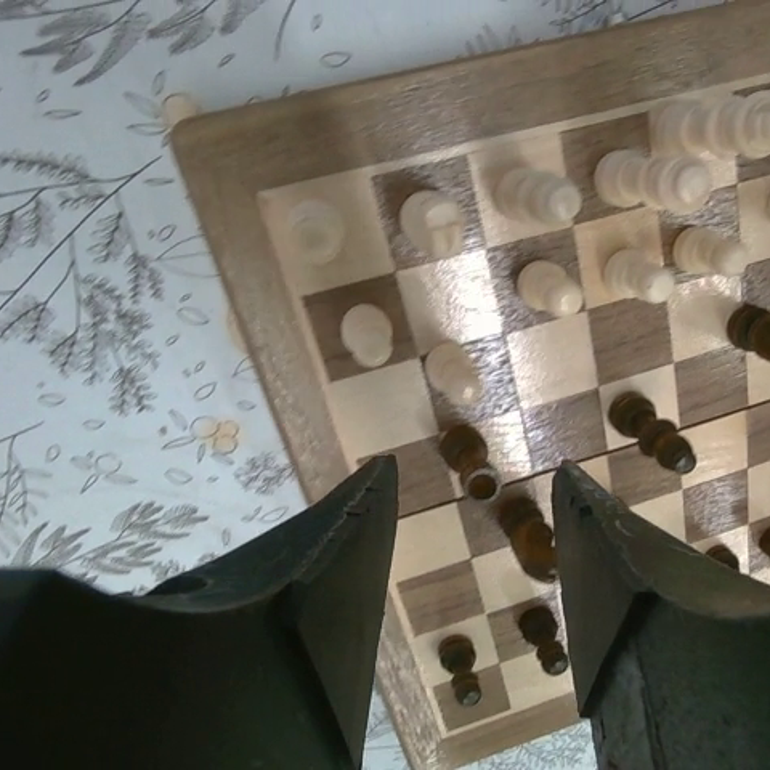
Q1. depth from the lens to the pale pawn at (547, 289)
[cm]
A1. ~19.4 centimeters.

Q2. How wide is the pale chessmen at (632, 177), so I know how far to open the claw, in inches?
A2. ~0.5 inches.

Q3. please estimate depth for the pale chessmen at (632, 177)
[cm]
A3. ~18.7 centimeters.

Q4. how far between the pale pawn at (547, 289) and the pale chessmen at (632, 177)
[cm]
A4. ~4.2 centimeters.

